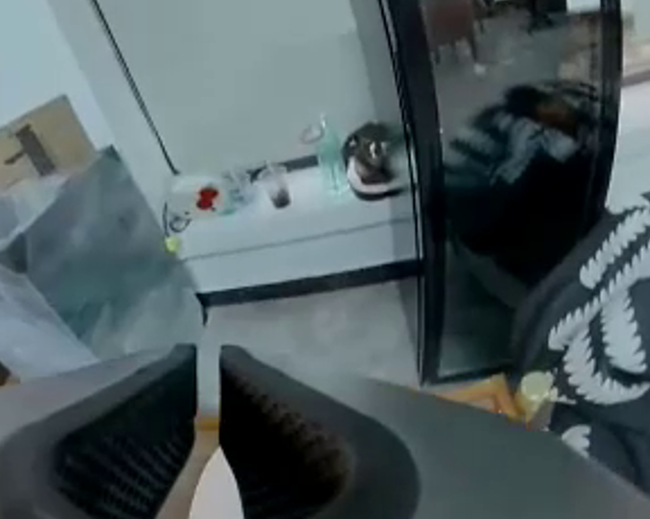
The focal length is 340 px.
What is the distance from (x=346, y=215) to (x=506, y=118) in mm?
663

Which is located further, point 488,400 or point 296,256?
point 296,256

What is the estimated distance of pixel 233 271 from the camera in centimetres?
128.8

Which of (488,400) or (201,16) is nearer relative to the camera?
(488,400)

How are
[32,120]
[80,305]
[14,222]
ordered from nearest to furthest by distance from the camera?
1. [80,305]
2. [32,120]
3. [14,222]

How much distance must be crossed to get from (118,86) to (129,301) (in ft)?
2.359

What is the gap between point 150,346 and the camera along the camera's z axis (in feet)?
3.140

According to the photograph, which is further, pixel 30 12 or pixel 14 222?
pixel 14 222

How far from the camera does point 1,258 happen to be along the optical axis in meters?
0.486

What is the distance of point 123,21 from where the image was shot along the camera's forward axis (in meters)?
0.788

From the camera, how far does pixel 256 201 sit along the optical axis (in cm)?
119.9

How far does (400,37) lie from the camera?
16.70 inches

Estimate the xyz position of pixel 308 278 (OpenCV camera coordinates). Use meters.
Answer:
(-0.062, 0.073, 1.323)

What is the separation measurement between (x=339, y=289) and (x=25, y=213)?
47.03 inches

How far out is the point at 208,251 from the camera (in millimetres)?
1213

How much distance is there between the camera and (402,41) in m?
0.429

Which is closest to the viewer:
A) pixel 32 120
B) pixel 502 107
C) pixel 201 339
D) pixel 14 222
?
pixel 502 107

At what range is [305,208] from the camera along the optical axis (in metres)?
1.143

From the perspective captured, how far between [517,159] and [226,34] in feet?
2.861

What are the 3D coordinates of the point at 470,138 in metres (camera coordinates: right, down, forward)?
(0.243, -0.182, 0.540)

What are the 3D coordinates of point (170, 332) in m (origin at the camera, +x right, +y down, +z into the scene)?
(-0.505, 0.268, 1.086)

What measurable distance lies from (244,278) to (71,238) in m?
0.726

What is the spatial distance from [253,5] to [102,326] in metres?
1.030
